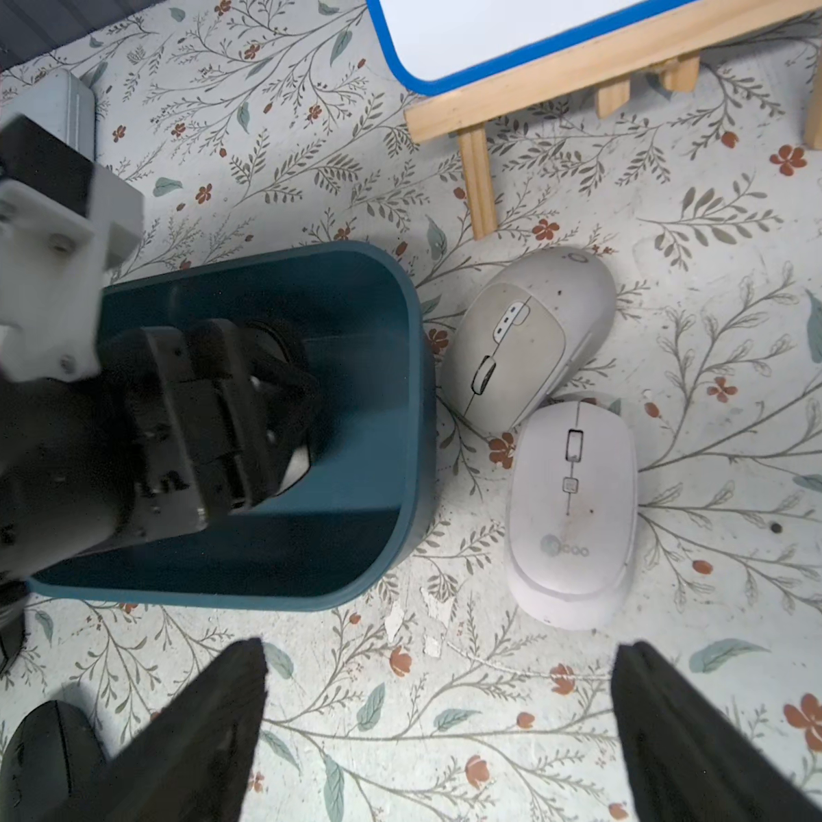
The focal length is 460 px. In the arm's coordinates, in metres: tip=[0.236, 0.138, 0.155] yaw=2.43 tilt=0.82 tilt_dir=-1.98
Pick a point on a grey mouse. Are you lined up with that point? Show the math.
Grey mouse: at (54, 757)
Going straight down, the gripper lands at: (528, 609)
Offset right in the picture ≈ -0.269 m
Offset up in the picture ≈ -0.083 m
Picture right, in the arm's axes = (cos(yaw), sin(yaw)) = (cos(2.43), sin(2.43)) = (-0.757, 0.653)
Picture up, in the arm's axes = (-sin(yaw), cos(yaw)) = (-0.653, -0.757)
Move = offset right × picture right + offset up × picture up = -0.269 × (-0.757, 0.653) + (-0.083) × (-0.653, -0.757) = (0.258, -0.113) m
Goal = tip + move = (0.236, 0.138) + (0.258, -0.113) = (0.494, 0.025) m
Distance to move = √(0.258² + (-0.113)²) = 0.282 m
Lined up (within 0.02 m)? 0.282 ≥ 0.02, so no
